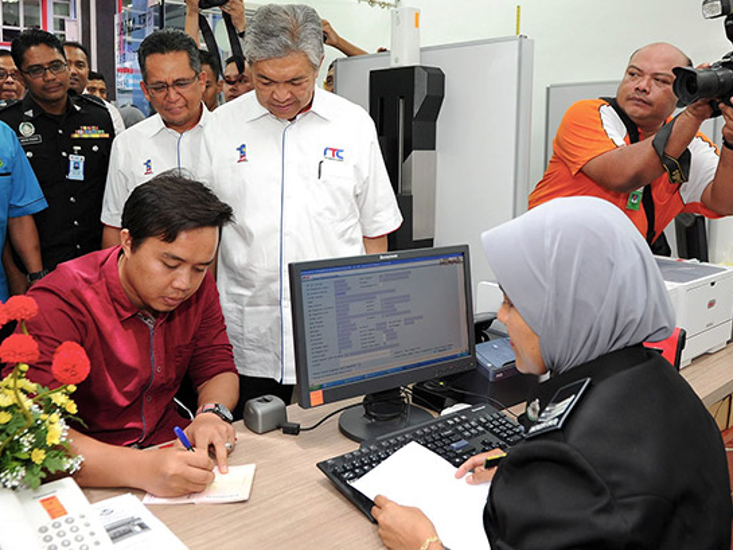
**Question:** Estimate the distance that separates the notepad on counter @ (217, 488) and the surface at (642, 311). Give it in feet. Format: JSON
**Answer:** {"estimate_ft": 2.8}

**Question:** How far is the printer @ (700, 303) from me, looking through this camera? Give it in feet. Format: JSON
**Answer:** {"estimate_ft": 9.0}

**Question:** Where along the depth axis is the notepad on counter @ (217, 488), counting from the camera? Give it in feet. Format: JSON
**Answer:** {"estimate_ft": 6.4}

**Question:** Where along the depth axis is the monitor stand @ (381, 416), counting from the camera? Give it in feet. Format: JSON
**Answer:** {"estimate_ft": 7.4}

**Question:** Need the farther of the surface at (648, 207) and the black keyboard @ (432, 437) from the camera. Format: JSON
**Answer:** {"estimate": "surface at (648, 207)"}

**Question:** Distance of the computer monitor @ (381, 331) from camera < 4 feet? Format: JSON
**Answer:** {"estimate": false}

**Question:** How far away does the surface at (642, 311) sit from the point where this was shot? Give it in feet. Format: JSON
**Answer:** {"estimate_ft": 5.4}

